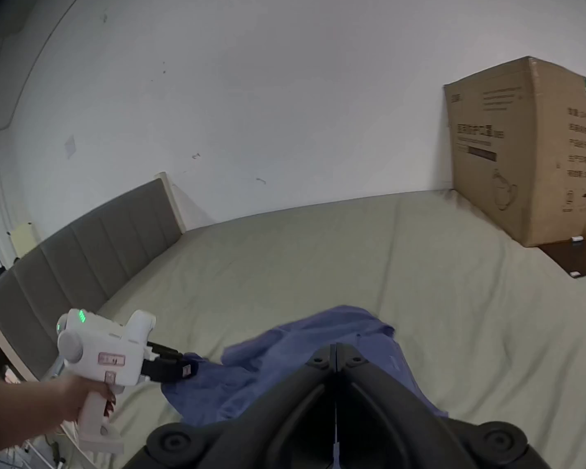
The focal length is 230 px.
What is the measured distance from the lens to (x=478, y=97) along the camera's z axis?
507mm

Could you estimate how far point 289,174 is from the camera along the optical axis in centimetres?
109.4

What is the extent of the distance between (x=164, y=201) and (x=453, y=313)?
1.387 meters

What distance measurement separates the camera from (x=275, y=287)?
0.549 m

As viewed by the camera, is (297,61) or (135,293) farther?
(297,61)

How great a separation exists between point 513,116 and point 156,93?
5.189 feet

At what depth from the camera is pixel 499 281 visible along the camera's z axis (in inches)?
13.22

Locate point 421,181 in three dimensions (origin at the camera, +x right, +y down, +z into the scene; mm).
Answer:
(587, -256, 953)

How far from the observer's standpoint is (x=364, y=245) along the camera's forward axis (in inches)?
24.32

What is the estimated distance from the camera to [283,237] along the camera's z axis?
812mm

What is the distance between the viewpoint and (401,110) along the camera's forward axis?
0.847 m

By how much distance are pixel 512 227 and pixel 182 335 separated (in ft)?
2.971

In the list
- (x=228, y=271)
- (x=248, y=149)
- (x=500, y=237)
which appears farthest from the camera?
(x=248, y=149)

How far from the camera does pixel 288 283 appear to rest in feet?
1.810

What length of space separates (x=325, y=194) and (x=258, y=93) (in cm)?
58.3

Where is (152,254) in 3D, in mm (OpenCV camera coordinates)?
(-724, 88, 1066)

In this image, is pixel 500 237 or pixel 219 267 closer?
pixel 500 237

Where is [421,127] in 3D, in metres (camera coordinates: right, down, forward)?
(0.547, -0.486, 0.854)

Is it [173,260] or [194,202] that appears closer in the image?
[173,260]

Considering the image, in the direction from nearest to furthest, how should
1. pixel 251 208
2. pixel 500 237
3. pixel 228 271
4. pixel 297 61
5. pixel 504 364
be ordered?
pixel 504 364
pixel 500 237
pixel 228 271
pixel 297 61
pixel 251 208

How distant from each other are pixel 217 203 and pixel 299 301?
36.87 inches

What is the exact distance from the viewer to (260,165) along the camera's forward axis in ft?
3.625

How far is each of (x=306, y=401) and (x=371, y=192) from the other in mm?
1068
